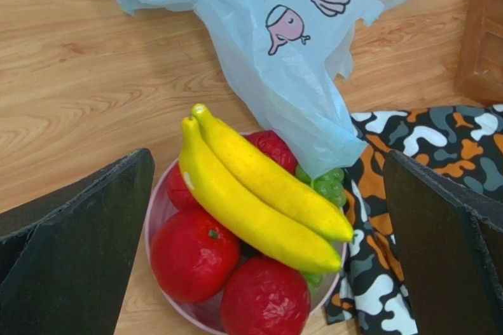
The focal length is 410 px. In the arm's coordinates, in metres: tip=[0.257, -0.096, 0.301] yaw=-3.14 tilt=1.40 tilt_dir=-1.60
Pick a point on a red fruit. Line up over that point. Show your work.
Red fruit: pixel (265, 309)
Going straight down, the gripper lands at: (216, 265)
Gap right in the image ≈ 0.039 m
Gap up in the image ≈ -0.033 m
Image right, in the arm's axes = (cos(yaw), sin(yaw)) = (cos(-3.14), sin(-3.14)) = (-1.000, -0.002)
Image up, in the arm's axes = (-sin(yaw), cos(yaw)) = (0.002, -1.000)
Move = gap right × image right + gap up × image up = 0.039 × (-1.000, -0.002) + (-0.033) × (0.002, -1.000) = (-0.039, 0.033) m
Goal = tip + move = (0.257, -0.096) + (-0.039, 0.033) = (0.218, -0.063) m
Distance to move = √((-0.039)² + 0.033²) = 0.051 m
Already lined up (within 0.02 m)? 0.051 ≥ 0.02, so no
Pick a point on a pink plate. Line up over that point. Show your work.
Pink plate: pixel (200, 314)
Going straight down, the gripper lands at: (216, 265)
Gap right in the image ≈ -0.007 m
Gap up in the image ≈ -0.033 m
Image right, in the arm's axes = (cos(yaw), sin(yaw)) = (cos(-3.14), sin(-3.14)) = (-1.000, -0.002)
Image up, in the arm's axes = (-sin(yaw), cos(yaw)) = (0.002, -1.000)
Move = gap right × image right + gap up × image up = -0.007 × (-1.000, -0.002) + (-0.033) × (0.002, -1.000) = (0.007, 0.033) m
Goal = tip + move = (0.257, -0.096) + (0.007, 0.033) = (0.264, -0.063) m
Distance to move = √(0.007² + 0.033²) = 0.034 m
Already lined up (within 0.02 m)? 0.034 ≥ 0.02, so no
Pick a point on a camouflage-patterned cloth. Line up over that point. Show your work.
Camouflage-patterned cloth: pixel (471, 142)
Going straight down, the gripper lands at: (216, 265)
Gap right in the image ≈ 0.304 m
Gap up in the image ≈ 0.163 m
Image right, in the arm's axes = (cos(yaw), sin(yaw)) = (cos(-3.14), sin(-3.14)) = (-1.000, -0.002)
Image up, in the arm's axes = (-sin(yaw), cos(yaw)) = (0.002, -1.000)
Move = gap right × image right + gap up × image up = 0.304 × (-1.000, -0.002) + 0.163 × (0.002, -1.000) = (-0.304, -0.164) m
Goal = tip + move = (0.257, -0.096) + (-0.304, -0.164) = (-0.047, -0.260) m
Distance to move = √((-0.304)² + (-0.164)²) = 0.345 m
Already lined up (within 0.02 m)? 0.345 ≥ 0.02, so no
